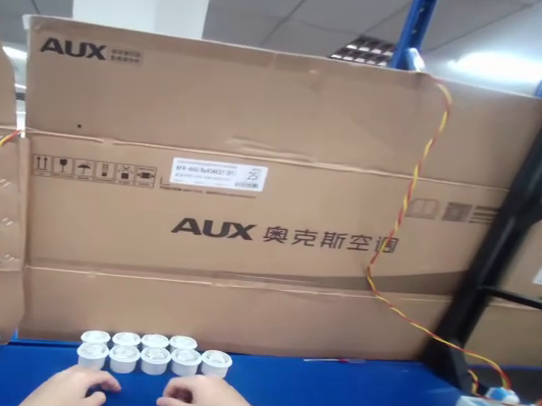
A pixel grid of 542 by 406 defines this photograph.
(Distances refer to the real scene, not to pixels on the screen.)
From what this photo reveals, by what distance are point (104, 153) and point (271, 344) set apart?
531mm

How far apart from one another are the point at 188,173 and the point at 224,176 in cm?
5.6

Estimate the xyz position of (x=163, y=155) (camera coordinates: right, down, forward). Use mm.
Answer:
(-155, -95, 476)

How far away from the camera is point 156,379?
16.19 inches

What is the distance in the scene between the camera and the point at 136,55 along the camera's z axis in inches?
17.45

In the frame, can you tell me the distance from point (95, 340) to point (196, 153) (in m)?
0.42

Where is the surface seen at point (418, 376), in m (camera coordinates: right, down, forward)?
(0.267, 0.429, 0.661)

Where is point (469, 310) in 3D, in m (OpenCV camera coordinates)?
(0.352, 0.273, 0.729)

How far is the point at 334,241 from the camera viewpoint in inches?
23.40

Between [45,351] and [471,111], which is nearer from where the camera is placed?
[45,351]

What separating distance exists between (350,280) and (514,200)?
31.5 cm

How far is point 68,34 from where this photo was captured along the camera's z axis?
41.3 cm

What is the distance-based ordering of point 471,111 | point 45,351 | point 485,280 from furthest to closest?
point 485,280
point 471,111
point 45,351

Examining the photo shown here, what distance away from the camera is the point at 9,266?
1.276 ft

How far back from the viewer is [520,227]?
2.376 ft

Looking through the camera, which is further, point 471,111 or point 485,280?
point 485,280

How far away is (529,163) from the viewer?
28.39 inches

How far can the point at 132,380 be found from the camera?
1.285ft

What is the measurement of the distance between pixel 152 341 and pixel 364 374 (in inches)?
15.94

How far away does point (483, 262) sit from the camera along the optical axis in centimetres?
72.5

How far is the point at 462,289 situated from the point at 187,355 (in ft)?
1.77

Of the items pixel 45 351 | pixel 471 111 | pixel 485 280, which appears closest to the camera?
pixel 45 351
